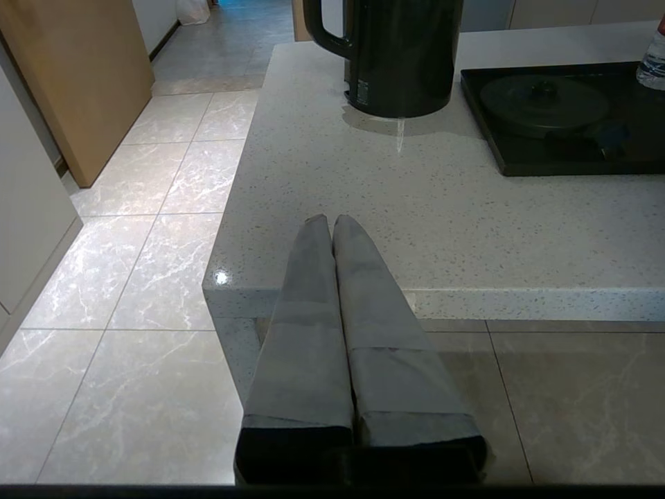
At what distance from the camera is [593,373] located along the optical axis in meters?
1.194

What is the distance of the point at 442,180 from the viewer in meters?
0.494

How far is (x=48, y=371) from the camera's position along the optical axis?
1292 millimetres

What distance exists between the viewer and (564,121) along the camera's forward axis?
52.5 centimetres

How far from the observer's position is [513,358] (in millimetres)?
1225

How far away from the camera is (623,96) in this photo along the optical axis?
1.921 ft

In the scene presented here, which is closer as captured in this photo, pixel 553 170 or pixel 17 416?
pixel 553 170

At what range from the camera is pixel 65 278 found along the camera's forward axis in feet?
5.125

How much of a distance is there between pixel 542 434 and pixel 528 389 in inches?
4.36

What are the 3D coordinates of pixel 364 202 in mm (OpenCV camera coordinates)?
(30, -49, 473)

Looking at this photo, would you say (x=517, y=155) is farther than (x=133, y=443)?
No

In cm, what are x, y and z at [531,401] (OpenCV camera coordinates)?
(48.4, 37.4, 114.4)

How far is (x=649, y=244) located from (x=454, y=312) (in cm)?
18.1

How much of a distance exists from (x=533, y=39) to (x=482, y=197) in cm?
42.7

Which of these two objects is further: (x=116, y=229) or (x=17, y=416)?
(x=116, y=229)

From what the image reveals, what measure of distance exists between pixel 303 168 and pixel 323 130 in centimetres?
8.1

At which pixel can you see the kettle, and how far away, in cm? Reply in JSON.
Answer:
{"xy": [399, 55], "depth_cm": 52.5}

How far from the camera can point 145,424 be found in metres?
1.191
